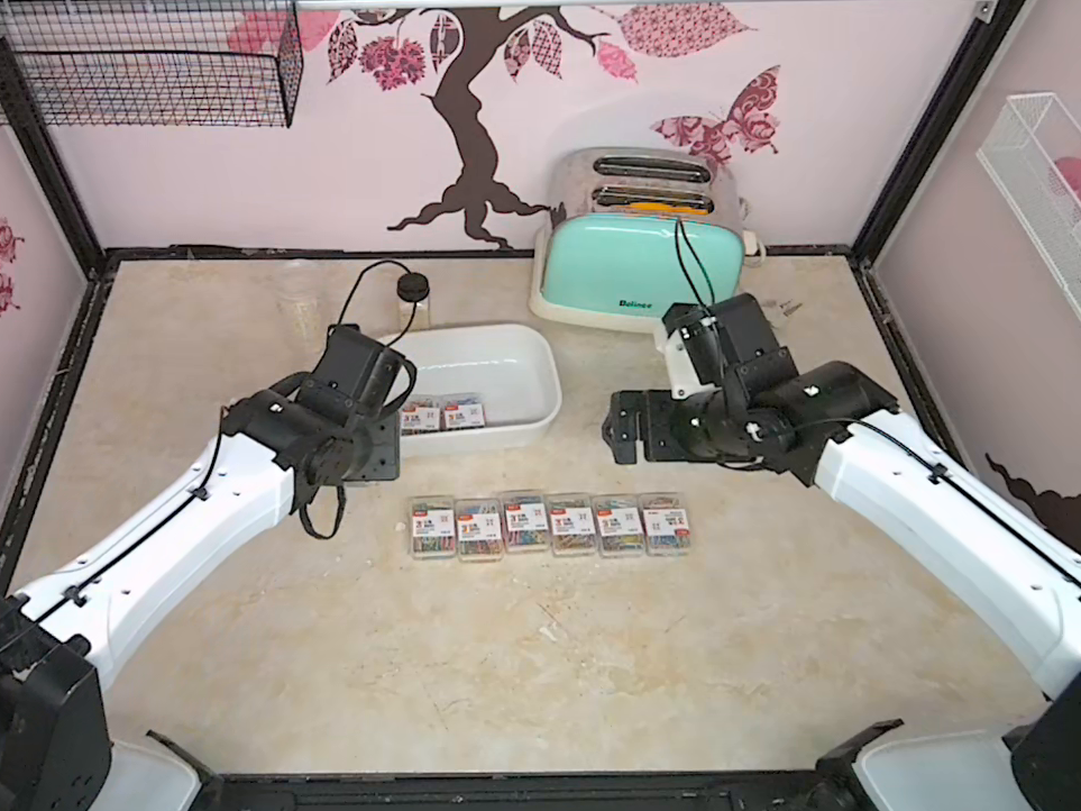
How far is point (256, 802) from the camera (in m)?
0.763
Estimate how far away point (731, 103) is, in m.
1.101
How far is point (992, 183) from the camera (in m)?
0.927
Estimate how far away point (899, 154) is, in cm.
114.4
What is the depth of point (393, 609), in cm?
89.5
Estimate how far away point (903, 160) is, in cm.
113.8
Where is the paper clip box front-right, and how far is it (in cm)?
(668, 532), 92.3 cm
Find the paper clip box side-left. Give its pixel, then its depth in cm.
(476, 526), 92.9 cm
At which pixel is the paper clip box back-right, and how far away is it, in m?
(573, 517), 0.934 m
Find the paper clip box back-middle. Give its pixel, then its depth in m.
(621, 519), 0.931 m
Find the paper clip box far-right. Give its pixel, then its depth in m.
(524, 517), 0.933 m
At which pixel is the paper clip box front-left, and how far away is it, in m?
(432, 520), 0.930 m
